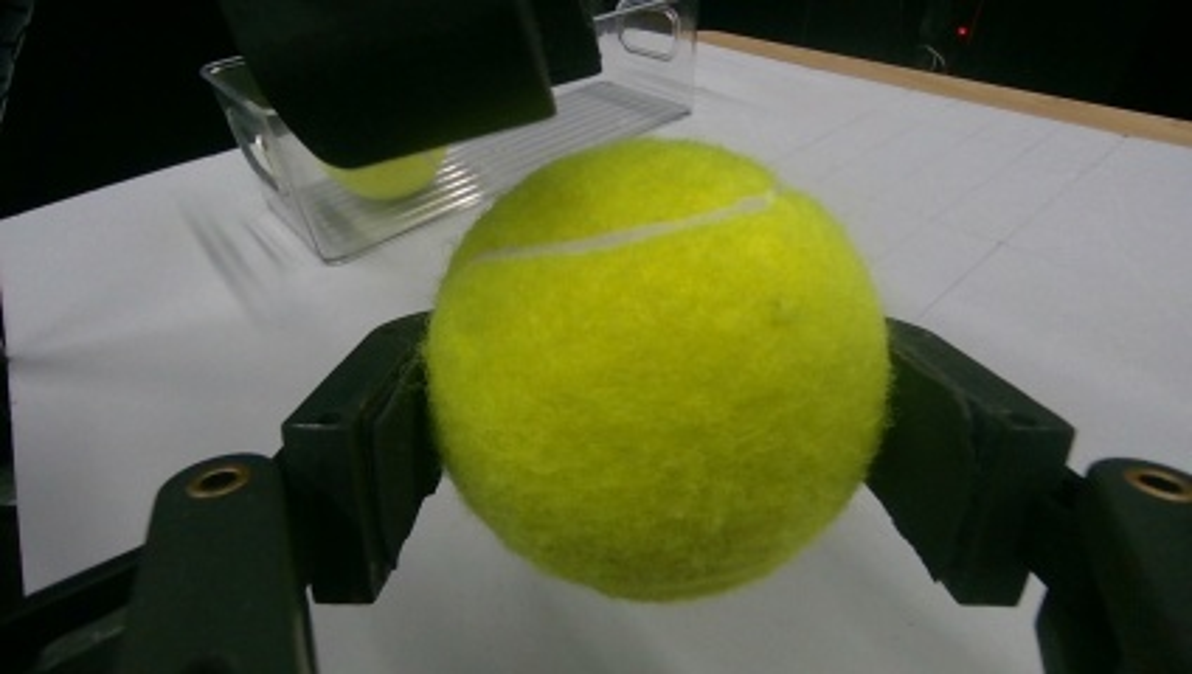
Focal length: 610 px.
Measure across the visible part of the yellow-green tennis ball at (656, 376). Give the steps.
Physical size: about 4.8 cm
Edges: (656, 141), (656, 599)
Size in the image = 599 - 141 = 458 px
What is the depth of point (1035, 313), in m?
0.222
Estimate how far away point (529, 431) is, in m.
0.056
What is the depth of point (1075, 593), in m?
0.061
